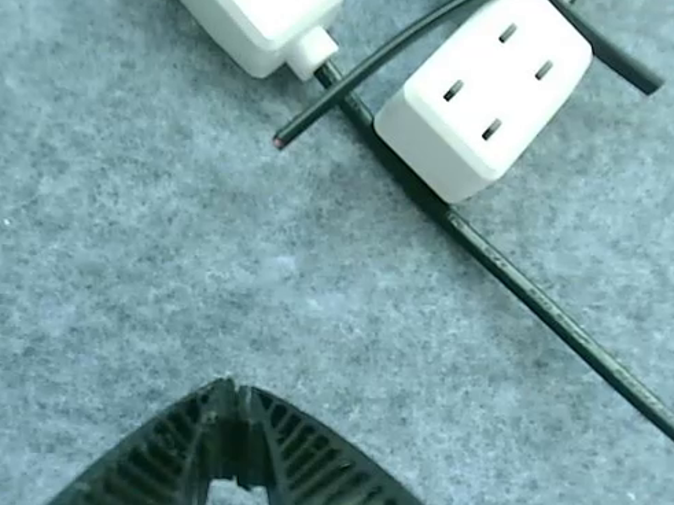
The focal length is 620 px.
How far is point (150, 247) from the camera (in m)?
0.143
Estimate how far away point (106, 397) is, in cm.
13.7
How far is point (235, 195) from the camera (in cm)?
14.7
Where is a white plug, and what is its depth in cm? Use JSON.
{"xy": [490, 88], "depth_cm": 14.1}
